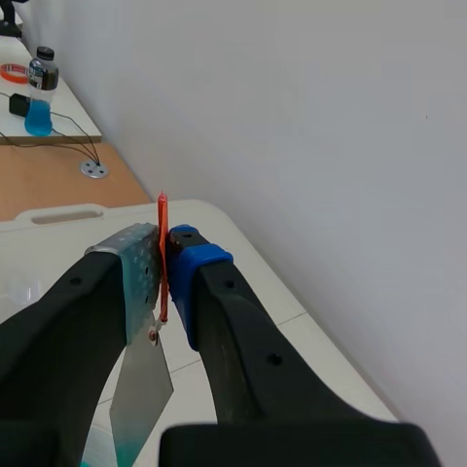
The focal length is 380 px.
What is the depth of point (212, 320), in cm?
8.7
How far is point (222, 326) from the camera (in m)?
0.078
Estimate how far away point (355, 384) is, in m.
0.531
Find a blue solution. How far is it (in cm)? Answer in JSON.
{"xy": [37, 124], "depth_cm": 101.0}
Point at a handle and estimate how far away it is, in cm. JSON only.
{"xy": [59, 214], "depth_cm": 56.6}
